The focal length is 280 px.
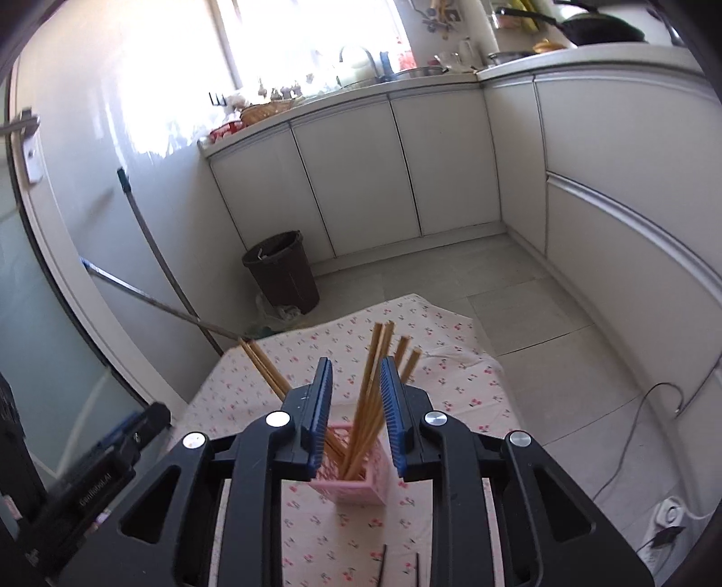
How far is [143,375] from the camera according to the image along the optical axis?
439 millimetres

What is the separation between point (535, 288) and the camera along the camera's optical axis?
85.8cm

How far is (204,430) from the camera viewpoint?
43.2 centimetres

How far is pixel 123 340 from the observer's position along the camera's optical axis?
409mm

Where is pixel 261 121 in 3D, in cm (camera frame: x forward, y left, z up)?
(89.9, 37.9, 70.3)

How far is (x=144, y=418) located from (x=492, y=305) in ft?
3.120

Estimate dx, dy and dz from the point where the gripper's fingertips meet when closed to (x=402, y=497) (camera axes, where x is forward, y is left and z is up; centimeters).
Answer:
(14.5, -5.6, -20.7)

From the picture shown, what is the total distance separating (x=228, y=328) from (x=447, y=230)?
102.4 centimetres

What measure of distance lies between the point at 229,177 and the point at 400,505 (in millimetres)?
1248

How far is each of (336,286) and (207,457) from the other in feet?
3.891

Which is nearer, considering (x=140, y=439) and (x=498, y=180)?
(x=140, y=439)

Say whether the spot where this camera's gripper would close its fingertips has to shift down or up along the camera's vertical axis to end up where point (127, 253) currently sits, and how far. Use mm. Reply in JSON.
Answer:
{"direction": "up", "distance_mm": 158}

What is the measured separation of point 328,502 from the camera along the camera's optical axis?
0.289 meters

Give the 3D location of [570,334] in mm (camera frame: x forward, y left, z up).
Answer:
(652, -645, -109)

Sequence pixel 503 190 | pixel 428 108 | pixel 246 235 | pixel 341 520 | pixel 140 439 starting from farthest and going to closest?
1. pixel 246 235
2. pixel 503 190
3. pixel 428 108
4. pixel 341 520
5. pixel 140 439

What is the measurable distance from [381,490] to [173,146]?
3.885 ft

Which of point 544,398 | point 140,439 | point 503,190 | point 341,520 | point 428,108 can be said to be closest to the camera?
point 140,439

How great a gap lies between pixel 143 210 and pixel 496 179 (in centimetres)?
135.4

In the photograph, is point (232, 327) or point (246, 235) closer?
point (232, 327)

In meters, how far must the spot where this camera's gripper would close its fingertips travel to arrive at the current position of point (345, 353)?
0.380

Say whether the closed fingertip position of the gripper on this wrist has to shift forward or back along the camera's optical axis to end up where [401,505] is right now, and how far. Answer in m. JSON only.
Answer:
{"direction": "forward", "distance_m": 0.135}

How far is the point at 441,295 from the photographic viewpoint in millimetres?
992

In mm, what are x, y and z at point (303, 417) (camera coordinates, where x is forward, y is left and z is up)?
(83, 17, -39)

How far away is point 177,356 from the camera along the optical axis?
2.236 feet

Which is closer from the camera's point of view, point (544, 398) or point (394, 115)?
point (544, 398)

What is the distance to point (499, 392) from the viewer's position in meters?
0.355

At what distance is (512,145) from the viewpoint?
80.5 cm
